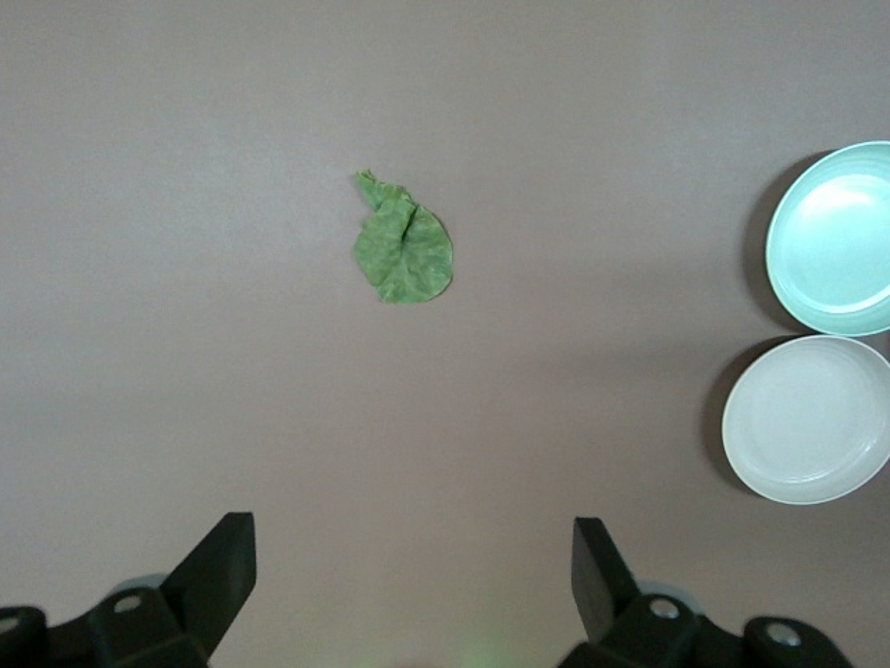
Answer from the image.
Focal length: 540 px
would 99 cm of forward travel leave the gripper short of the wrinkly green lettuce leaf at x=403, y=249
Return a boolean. False
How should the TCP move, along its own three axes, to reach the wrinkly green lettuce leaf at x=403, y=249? Left 3.9 cm, up 12.2 cm, forward 42.9 cm
